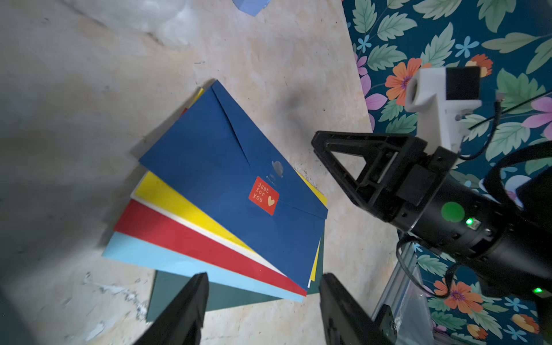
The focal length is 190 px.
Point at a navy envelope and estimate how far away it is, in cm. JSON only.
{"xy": [210, 157], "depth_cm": 17.7}
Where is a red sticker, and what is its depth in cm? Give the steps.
Pixel: (263, 195)
Edge pixels: (258, 205), (271, 187)
Size in pixels = √((271 − 258)² + (205 − 187)²) = 22 px
Real size ≈ 2.5 cm
Distance = focal length × real size / size in pixels = 190 × 2.5 / 22 = 21.6 cm
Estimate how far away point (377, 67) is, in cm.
45.7
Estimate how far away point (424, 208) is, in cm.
13.5
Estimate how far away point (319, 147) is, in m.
0.19
